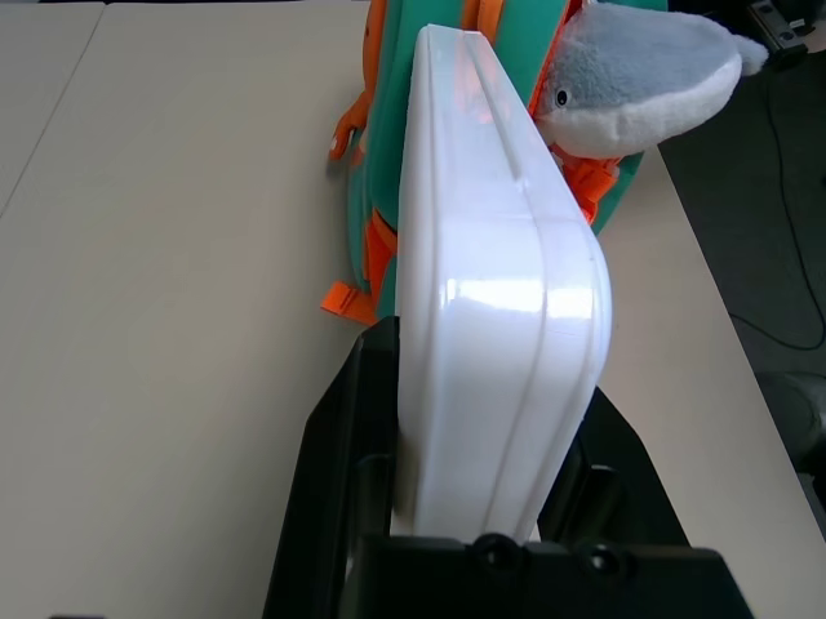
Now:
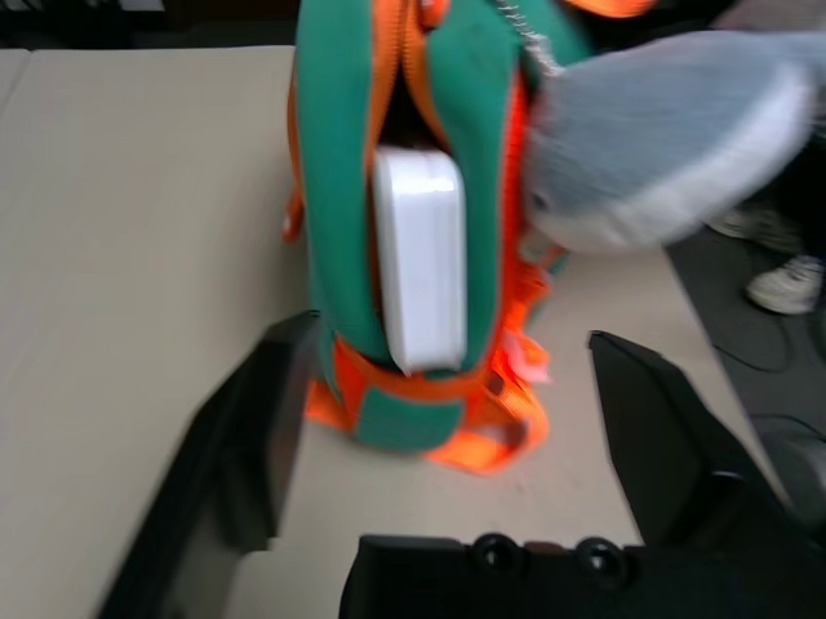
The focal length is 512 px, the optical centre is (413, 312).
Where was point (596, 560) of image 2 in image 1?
on the gripper
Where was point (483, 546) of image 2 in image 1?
on the gripper
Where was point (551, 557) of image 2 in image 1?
on the gripper
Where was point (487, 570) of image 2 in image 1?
on the gripper
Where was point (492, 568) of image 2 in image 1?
on the gripper
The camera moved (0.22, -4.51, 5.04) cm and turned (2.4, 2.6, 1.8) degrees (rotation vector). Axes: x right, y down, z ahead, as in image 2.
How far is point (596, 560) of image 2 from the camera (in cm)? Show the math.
In image 1: it moves with the camera, so can't triangulate
Depth by eye ~ 6.4 cm
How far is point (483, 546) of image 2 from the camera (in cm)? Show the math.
In image 1: it moves with the camera, so can't triangulate
Depth by eye ~ 6.2 cm
